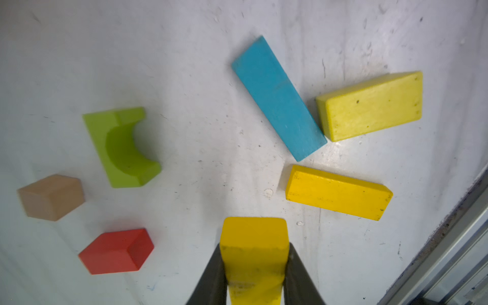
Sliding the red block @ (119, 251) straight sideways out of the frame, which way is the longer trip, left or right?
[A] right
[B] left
A
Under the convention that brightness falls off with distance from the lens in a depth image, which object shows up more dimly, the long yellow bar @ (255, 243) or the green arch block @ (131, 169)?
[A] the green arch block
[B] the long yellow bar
A
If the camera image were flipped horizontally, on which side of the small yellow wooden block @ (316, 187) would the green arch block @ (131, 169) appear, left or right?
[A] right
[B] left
A
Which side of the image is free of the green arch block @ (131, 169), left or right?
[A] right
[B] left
A
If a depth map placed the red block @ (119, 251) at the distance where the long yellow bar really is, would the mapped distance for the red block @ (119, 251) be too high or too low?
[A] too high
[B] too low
B
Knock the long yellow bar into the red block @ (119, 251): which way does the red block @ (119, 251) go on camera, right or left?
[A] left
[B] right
A
